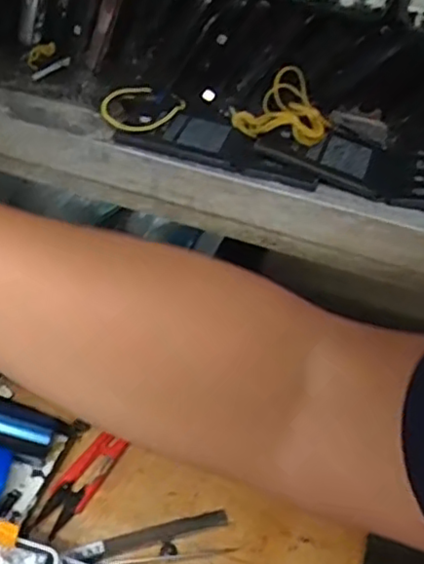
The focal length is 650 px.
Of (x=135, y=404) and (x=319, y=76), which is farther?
(x=319, y=76)

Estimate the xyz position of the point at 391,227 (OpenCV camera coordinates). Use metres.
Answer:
(0.084, -0.026, 0.304)

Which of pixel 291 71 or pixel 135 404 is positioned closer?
pixel 135 404

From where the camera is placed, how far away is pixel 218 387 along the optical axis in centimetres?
29.2

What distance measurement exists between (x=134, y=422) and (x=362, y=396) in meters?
0.102

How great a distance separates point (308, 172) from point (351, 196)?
0.023 m

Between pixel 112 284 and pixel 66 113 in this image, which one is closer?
pixel 112 284

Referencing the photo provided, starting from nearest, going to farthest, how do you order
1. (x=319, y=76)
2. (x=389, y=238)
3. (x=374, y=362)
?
1. (x=374, y=362)
2. (x=389, y=238)
3. (x=319, y=76)

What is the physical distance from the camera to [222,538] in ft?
1.398

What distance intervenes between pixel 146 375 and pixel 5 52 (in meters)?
0.215

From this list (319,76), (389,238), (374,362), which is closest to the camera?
(374,362)

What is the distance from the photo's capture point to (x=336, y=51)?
1.060 ft

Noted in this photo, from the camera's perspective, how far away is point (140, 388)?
294mm

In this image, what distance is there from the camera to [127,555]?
41.1 centimetres

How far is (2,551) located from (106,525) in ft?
0.334

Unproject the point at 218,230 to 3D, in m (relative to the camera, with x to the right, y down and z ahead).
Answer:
(0.004, -0.028, 0.342)

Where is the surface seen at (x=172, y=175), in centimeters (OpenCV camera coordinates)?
(-2.0, -5.4, 32.3)

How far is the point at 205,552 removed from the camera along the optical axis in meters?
0.419

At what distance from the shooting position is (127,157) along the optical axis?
1.065ft

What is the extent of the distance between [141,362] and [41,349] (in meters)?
0.045

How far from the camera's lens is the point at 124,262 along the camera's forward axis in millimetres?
293

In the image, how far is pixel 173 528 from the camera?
42.9 cm
